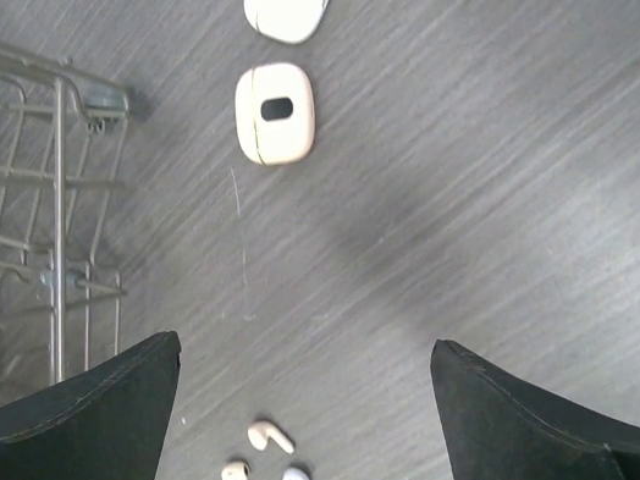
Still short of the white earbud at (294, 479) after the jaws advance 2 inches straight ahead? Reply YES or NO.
NO
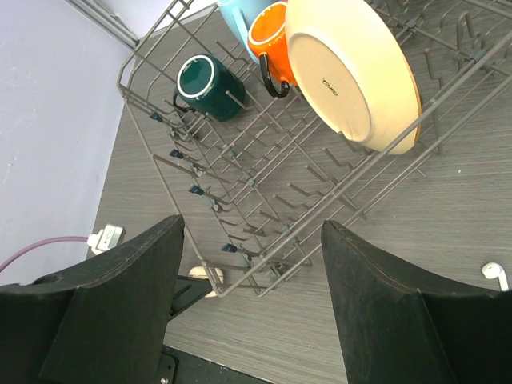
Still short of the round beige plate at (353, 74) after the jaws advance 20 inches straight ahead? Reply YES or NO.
NO
